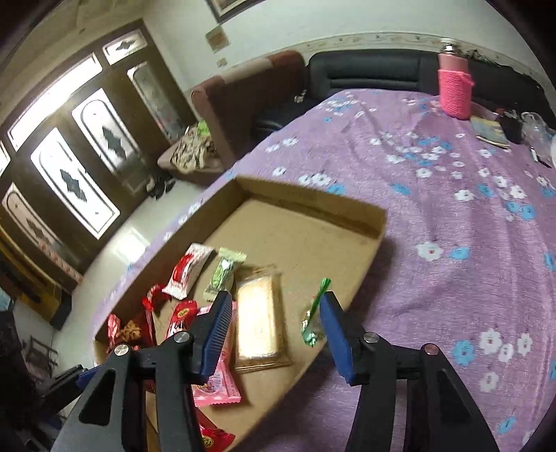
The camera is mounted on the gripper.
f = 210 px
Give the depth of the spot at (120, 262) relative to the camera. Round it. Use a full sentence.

The camera is separated from the spot at (120, 262) by 190 centimeters.

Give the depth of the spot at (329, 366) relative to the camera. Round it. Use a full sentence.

The camera is separated from the spot at (329, 366) by 13 centimeters.

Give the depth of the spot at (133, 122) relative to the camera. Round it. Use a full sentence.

The camera is separated from the spot at (133, 122) by 201 centimeters.

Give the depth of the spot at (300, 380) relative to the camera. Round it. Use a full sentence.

The camera is separated from the spot at (300, 380) by 13 centimeters.

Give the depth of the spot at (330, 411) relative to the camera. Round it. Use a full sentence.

The camera is separated from the spot at (330, 411) by 11 centimeters.

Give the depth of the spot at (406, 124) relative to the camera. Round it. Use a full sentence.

The camera is separated from the spot at (406, 124) by 29 centimeters.

